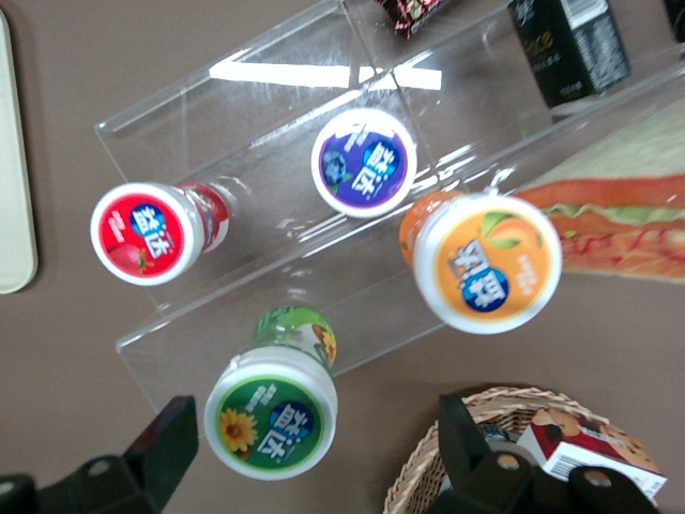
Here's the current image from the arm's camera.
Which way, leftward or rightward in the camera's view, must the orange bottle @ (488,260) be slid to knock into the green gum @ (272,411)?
leftward

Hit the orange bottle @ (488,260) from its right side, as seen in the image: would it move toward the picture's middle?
yes

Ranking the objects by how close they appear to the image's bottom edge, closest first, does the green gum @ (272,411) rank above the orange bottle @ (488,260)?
yes

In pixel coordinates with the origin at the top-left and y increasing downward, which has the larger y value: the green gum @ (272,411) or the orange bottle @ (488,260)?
the green gum

